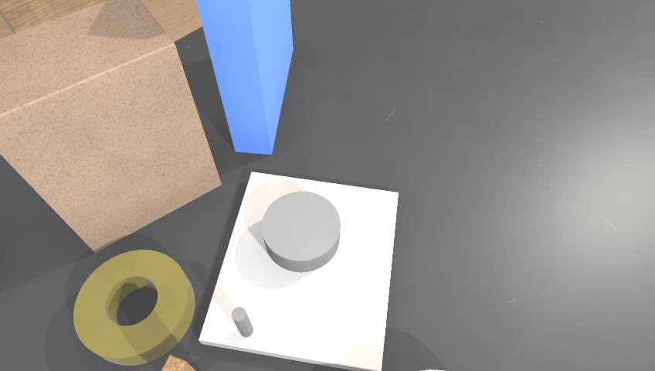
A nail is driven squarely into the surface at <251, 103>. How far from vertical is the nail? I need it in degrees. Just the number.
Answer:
90
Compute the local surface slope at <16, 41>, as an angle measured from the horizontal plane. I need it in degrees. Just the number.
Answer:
0
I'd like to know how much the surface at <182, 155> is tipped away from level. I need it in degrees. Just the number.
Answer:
90
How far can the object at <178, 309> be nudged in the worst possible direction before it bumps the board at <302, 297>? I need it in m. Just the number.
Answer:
0.01
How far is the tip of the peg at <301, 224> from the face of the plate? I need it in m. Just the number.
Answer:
0.02
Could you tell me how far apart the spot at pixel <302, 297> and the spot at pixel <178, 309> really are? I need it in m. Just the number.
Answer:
0.08
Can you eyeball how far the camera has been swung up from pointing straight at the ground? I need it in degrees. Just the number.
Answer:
33
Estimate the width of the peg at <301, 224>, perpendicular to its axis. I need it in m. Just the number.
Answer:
0.05
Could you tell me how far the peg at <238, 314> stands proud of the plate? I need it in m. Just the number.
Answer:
0.03
